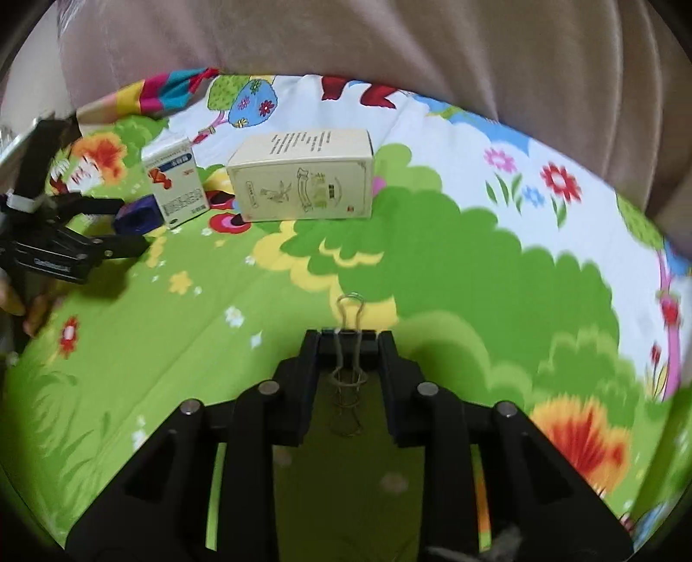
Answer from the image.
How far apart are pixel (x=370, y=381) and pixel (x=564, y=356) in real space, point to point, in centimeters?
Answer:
11.6 cm.
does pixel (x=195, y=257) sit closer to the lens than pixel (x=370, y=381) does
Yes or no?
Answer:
No.
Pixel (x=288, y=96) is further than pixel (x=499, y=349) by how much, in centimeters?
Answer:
16.1 cm.
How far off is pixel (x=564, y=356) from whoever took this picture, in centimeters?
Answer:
11.2 cm.
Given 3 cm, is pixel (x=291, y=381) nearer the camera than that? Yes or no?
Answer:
No.
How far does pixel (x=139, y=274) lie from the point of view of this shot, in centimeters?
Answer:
15.4 cm.
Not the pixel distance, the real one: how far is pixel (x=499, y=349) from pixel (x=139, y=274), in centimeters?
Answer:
24.4 cm.
